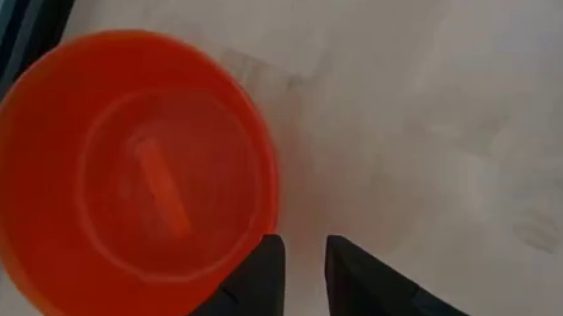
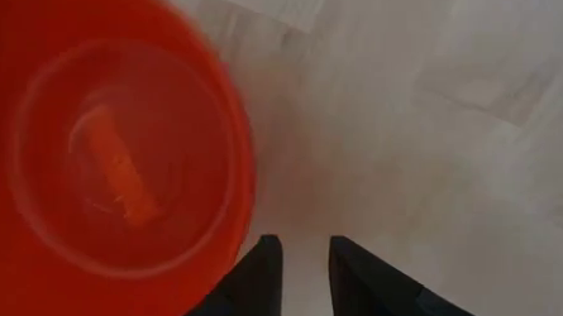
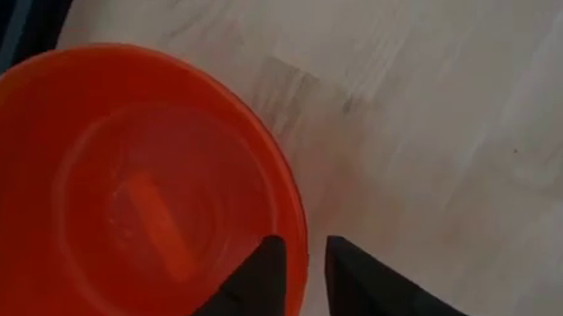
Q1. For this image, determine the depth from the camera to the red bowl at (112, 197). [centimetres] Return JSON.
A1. {"answer_cm": 15.6}

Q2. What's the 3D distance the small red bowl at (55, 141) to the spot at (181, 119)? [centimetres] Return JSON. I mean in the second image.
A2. {"answer_cm": 5.3}

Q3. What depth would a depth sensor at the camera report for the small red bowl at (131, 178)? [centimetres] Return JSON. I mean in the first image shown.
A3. {"answer_cm": 19.9}

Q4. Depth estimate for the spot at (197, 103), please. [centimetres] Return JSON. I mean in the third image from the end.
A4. {"answer_cm": 18.9}

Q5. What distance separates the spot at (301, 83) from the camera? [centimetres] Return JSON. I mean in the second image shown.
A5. {"answer_cm": 15.9}

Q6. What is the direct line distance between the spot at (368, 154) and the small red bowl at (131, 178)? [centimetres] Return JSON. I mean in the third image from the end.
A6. {"answer_cm": 11.5}

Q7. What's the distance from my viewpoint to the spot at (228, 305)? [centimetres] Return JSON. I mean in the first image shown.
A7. {"answer_cm": 6.5}

